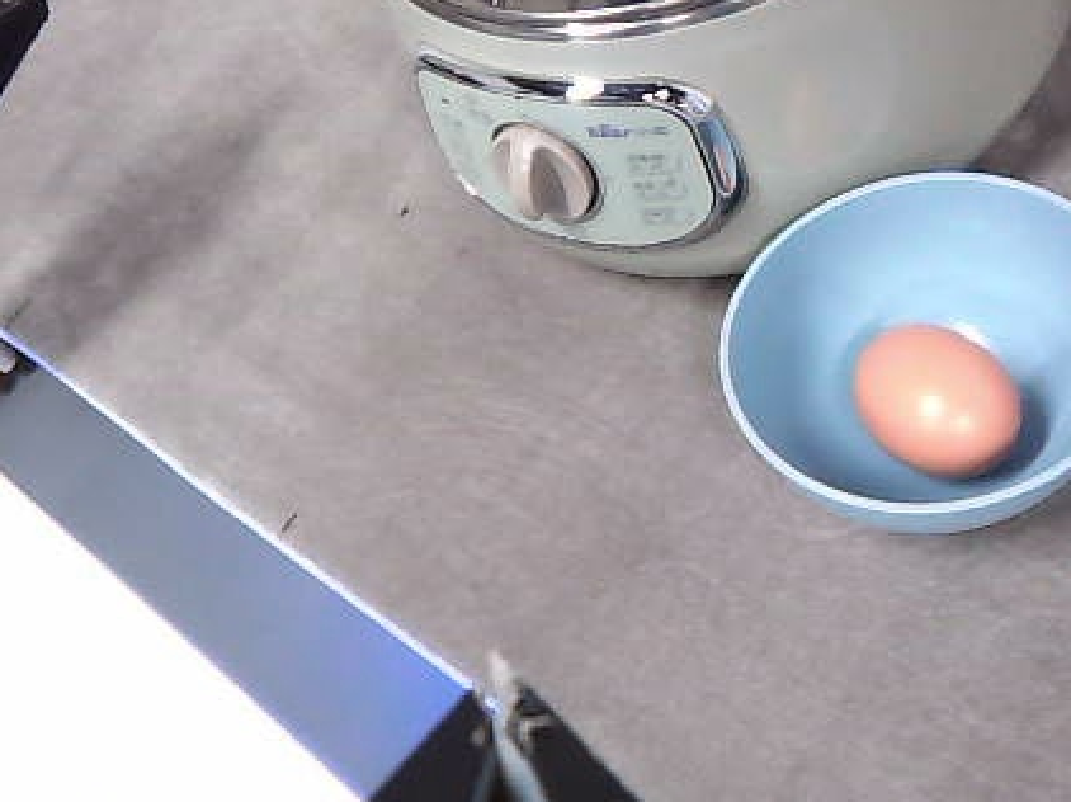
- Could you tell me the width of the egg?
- Around 0.054 m, I'd say.
